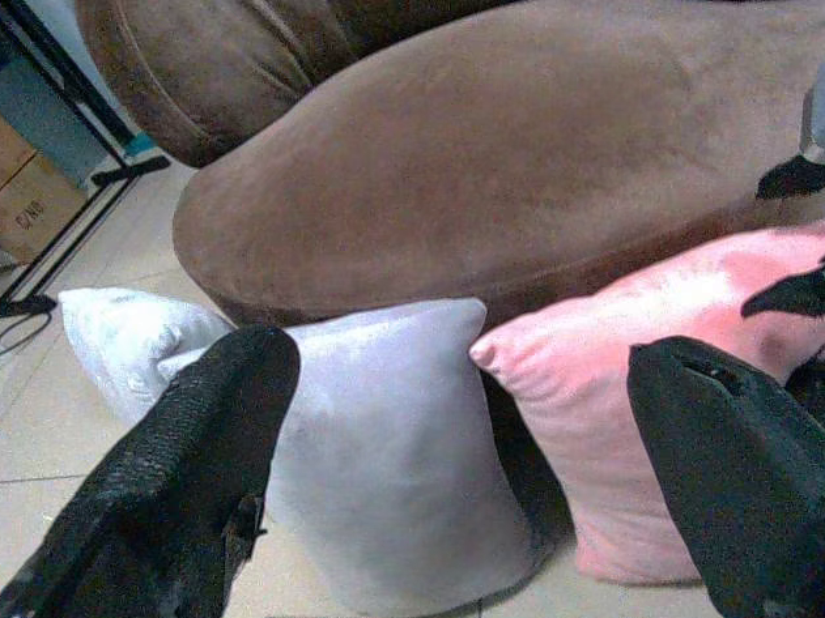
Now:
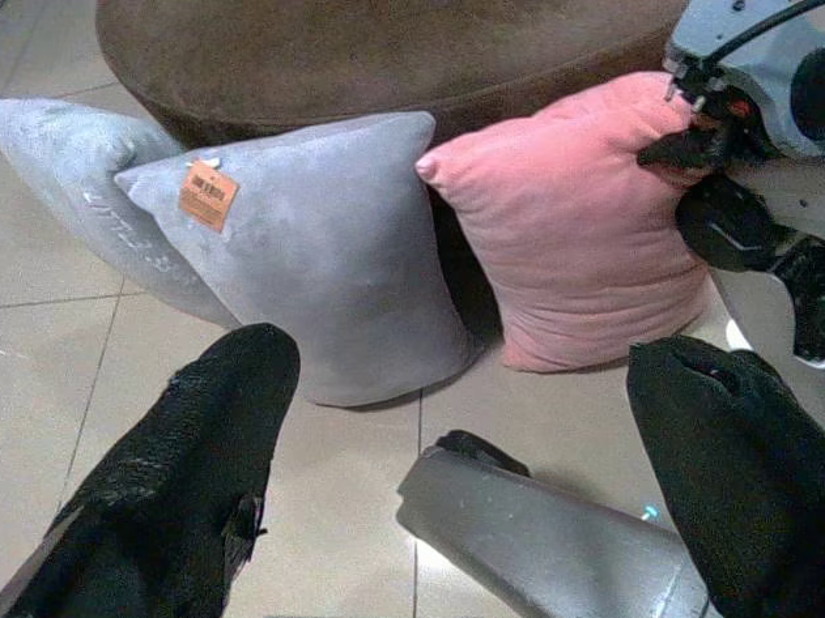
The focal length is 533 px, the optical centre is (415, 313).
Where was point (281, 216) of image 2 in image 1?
[319, 408]
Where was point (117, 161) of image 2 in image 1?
[160, 349]
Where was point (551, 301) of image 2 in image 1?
[631, 502]
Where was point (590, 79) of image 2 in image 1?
[655, 256]
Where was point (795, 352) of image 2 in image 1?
out of view
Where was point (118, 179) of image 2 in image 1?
[160, 367]
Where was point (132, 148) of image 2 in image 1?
[179, 336]
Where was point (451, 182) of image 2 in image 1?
[510, 367]
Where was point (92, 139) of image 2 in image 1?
[141, 327]
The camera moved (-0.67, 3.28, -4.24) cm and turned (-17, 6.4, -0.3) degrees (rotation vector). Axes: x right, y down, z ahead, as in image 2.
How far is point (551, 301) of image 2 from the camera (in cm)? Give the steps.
In image 1: (631, 502)
Lens distortion: small
Corrected for the turn = (631, 502) rotated by (17, -6.4, 0.3) degrees = (554, 334)
Shift in y = 334 - 301 = 33 px
Pixels from centre = 334 - 313 = 21 px
Depth = (focal length * move down - pixels from centre * move ahead) / shift = (533 * 3.28 - 21 * (-4.24)) / 33 = (1748.24 - (-89.04)) / 33 = 1837.28 / 33 = 55.7 cm
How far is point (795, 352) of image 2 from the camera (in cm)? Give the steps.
In image 1: out of view, so can't triangulate
Depth by eye ≈ 47.1 cm
